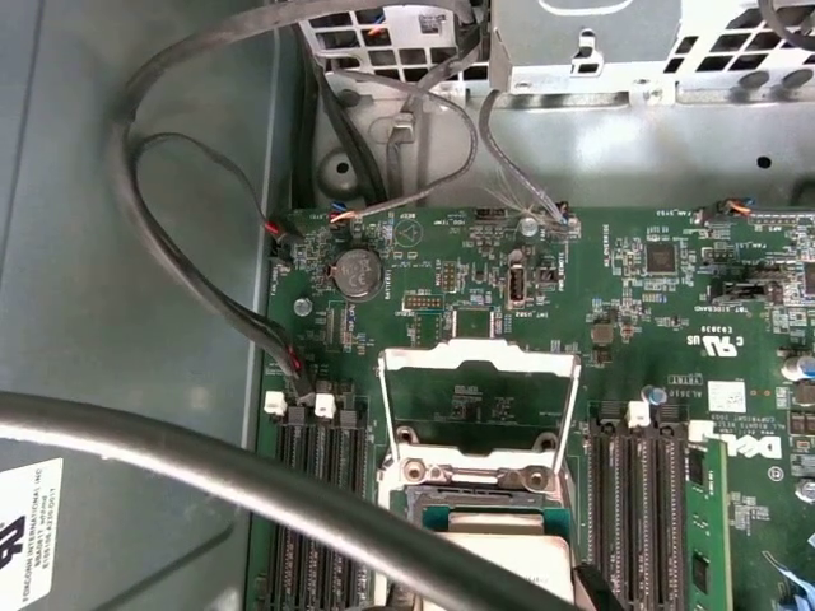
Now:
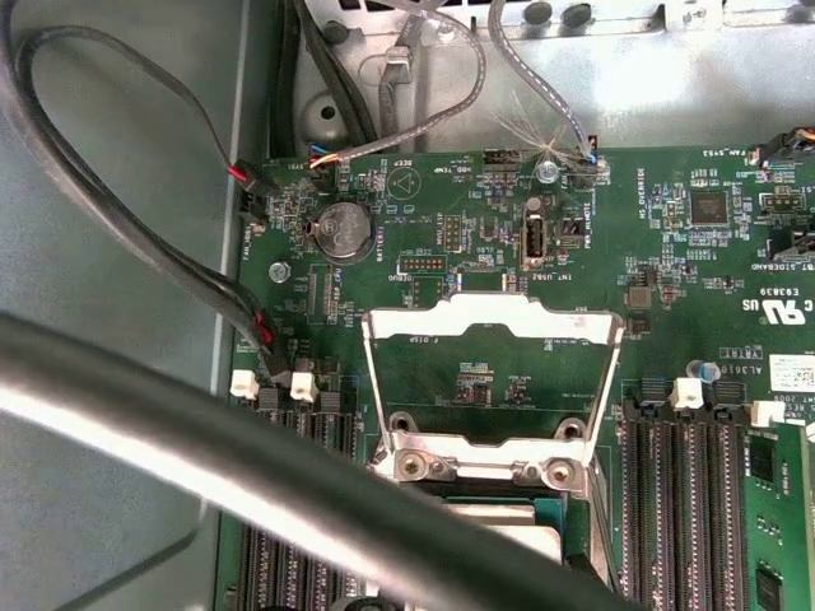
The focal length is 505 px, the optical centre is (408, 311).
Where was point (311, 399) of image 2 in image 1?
[331, 415]
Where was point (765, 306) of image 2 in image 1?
[705, 341]
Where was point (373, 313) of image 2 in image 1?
[387, 351]
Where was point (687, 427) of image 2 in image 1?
[639, 440]
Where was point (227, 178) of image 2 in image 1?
[258, 227]
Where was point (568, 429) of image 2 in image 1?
[544, 442]
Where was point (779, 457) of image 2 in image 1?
[707, 465]
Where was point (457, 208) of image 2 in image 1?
[453, 255]
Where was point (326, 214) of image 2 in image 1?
[343, 259]
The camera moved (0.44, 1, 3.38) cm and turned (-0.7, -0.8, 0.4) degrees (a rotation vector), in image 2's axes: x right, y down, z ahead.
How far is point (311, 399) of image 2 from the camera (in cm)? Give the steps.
Match in image 1: (331, 415)
Lens distortion: small
Without the rotation = (331, 415) rotated by (0.7, 0.8, -0.4) degrees = (339, 409)
Parallax in x = 339 - 311 = 28 px
Pixels from centre = 339 - 408 = -69 px
Depth = (focal length × move right - pixels from centre × move ahead) / parallax = (505 × 0.44 - (-69) × 3.38) / 28 = (222.2 - (-233.22)) / 28 = 455.42 / 28 = 16.3 cm
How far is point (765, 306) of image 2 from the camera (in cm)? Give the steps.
Match in image 1: (705, 341)
Lens distortion: small
Without the rotation = (705, 341) rotated by (0.7, 0.8, -0.4) degrees = (715, 333)
Parallax in x = 715 - 765 = -50 px
Pixels from centre = 715 - 408 = 307 px
Depth = (focal length × move right - pixels from centre × move ahead) / parallax = (505 × 0.44 - 307 × 3.38) / (-50) = (222.2 - 1037.66) / (-50) = -815.46 / (-50) = 16.3 cm
